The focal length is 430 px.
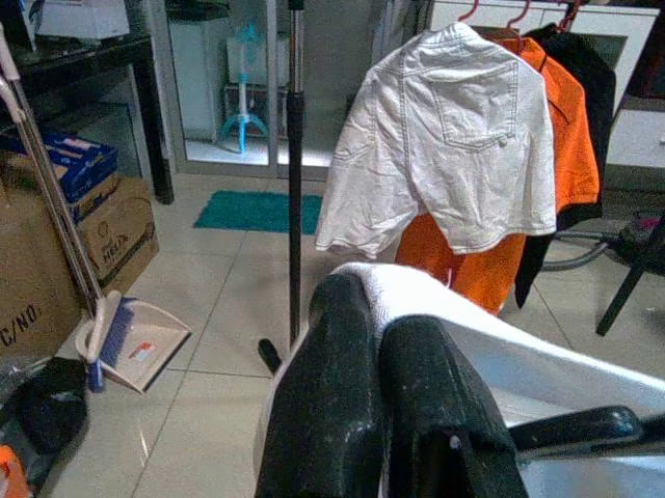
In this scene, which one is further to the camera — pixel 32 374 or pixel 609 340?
pixel 609 340

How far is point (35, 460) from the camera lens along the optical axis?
0.789 meters

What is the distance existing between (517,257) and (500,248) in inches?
1.87

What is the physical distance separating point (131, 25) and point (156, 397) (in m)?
1.235

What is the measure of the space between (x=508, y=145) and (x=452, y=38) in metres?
0.223

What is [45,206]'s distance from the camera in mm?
989

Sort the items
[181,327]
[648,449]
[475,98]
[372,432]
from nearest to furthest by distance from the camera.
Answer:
[372,432]
[648,449]
[475,98]
[181,327]

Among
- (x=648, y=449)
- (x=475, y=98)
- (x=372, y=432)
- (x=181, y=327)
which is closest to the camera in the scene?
(x=372, y=432)

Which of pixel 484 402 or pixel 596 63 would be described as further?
pixel 596 63

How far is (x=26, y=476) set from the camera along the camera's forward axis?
77.4cm

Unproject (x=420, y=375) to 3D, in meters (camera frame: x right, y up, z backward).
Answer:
(0.013, -0.020, -0.065)

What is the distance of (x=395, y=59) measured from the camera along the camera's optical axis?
83.7cm

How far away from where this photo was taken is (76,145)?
1.122 m

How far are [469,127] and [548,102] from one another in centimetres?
15.3

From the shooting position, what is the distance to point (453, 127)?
2.687 feet

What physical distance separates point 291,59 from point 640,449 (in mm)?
650

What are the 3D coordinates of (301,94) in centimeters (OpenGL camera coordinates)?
(-5.7, 24.5, -66.5)

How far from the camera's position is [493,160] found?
2.668 feet

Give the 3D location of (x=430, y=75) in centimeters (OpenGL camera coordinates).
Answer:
(17.7, 33.3, -80.0)

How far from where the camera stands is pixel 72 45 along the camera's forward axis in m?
1.162

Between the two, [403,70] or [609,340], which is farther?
[609,340]

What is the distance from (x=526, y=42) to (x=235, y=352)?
99.8cm

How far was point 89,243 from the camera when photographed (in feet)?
3.642
